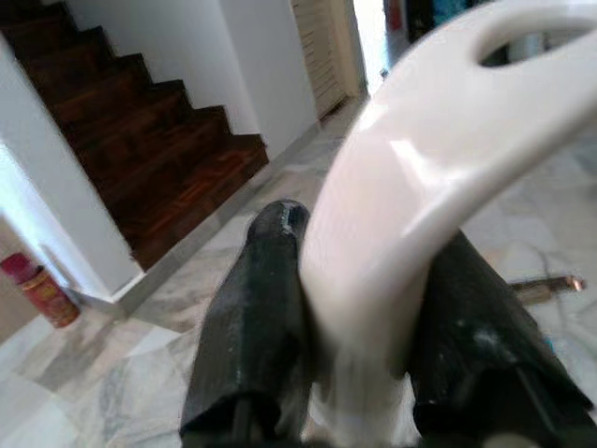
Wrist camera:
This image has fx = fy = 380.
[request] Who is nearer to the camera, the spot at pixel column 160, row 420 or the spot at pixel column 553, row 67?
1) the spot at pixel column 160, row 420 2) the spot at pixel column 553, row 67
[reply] 2
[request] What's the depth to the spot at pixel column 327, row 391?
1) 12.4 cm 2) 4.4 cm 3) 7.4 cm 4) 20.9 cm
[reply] 3
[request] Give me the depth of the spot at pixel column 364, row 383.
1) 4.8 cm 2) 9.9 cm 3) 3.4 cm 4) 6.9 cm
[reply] 4
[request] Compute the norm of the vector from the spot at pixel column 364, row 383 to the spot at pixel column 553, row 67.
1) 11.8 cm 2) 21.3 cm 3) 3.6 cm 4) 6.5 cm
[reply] 4
